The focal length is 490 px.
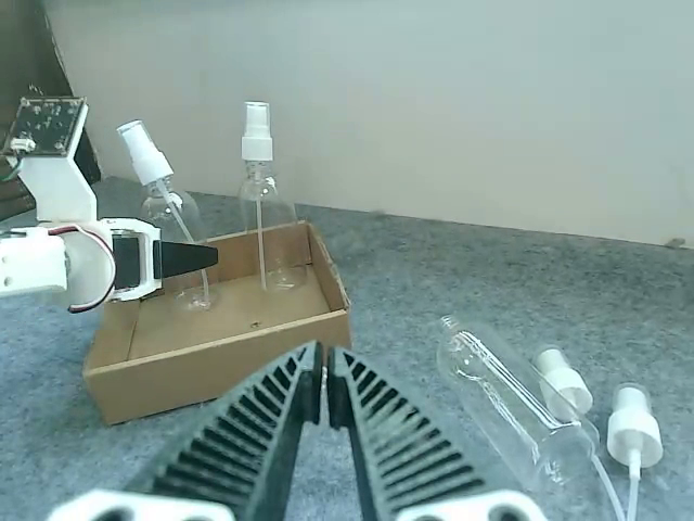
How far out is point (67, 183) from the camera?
0.854ft

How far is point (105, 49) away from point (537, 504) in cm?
64.8

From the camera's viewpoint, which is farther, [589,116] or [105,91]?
[105,91]

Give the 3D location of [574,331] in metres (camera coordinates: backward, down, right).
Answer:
(-0.322, 0.046, 0.141)

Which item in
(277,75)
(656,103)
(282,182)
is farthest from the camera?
(282,182)

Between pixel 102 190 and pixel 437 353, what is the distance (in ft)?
1.776

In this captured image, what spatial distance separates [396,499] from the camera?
0.081 metres

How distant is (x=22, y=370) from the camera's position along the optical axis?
341 mm

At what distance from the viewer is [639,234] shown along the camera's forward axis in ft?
1.340

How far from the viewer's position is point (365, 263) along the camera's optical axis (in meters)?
0.427

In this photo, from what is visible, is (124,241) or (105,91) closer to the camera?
(124,241)

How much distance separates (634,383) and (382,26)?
0.340 m

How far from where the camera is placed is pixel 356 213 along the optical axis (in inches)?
20.42

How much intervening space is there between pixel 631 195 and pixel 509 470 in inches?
10.51

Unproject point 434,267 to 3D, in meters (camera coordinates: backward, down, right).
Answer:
(-0.408, 0.005, 0.063)

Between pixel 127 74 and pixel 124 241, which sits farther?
pixel 127 74

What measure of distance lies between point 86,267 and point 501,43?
1.108 feet

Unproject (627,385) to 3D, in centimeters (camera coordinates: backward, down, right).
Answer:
(-27.7, 7.0, 15.1)

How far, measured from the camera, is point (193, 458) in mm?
86

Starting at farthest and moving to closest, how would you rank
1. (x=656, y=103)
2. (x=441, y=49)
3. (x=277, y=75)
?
(x=277, y=75)
(x=441, y=49)
(x=656, y=103)

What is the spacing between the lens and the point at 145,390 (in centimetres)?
27.9

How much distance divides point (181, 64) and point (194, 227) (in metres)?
0.282

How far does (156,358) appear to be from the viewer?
0.273 meters
